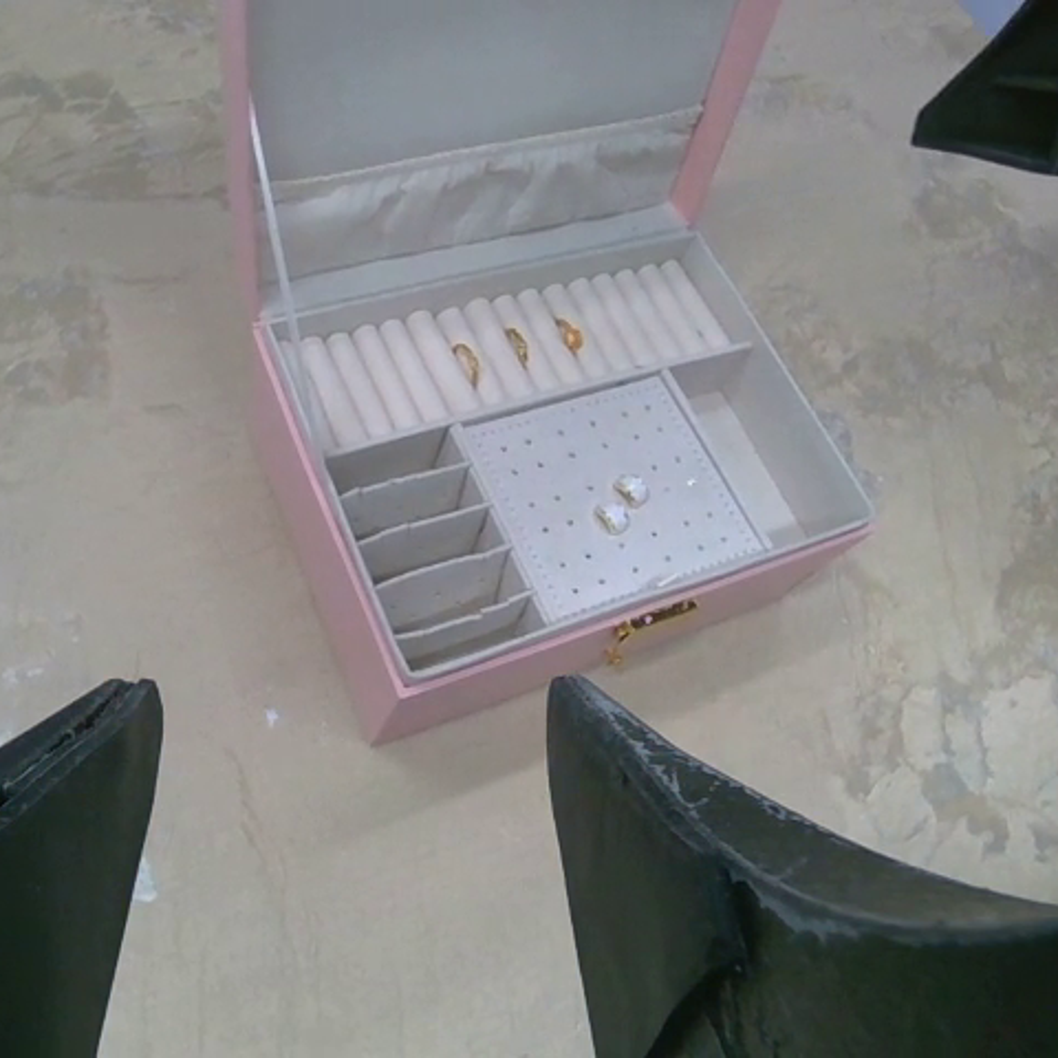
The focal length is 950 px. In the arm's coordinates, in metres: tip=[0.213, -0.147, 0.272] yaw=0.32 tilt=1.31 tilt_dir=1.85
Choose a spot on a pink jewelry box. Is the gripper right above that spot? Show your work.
Pink jewelry box: at (479, 137)
Spot straight below the gripper: (277, 899)
Error right in the picture: about 0.062 m
Error up in the picture: about 0.285 m
Picture right, in the arm's axes = (cos(yaw), sin(yaw)) = (cos(0.32), sin(0.32)) = (0.949, 0.315)
Picture up, in the arm's axes = (-sin(yaw), cos(yaw)) = (-0.315, 0.949)
Move = error right * picture right + error up * picture up = 0.062 * (0.949, 0.315) + 0.285 * (-0.315, 0.949) = (-0.031, 0.290) m
Target = tip + move = (0.213, -0.147) + (-0.031, 0.290) = (0.182, 0.143) m
Length of the move = sqrt((-0.031)^2 + 0.290^2) = 0.292 m
Lined up (within 0.02 m)? 0.292 >= 0.02, so no
